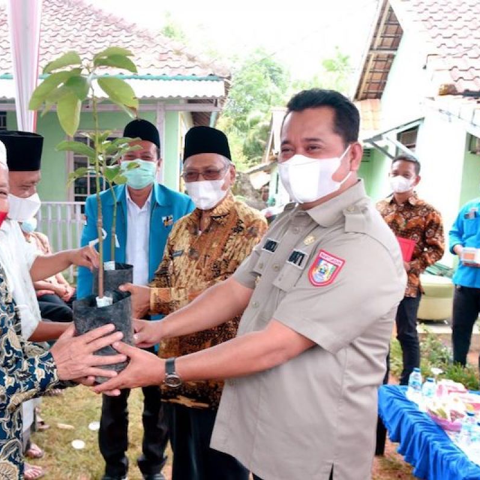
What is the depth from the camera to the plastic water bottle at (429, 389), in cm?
330.9
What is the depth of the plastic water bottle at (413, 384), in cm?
344.1
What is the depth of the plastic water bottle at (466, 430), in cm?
278.5
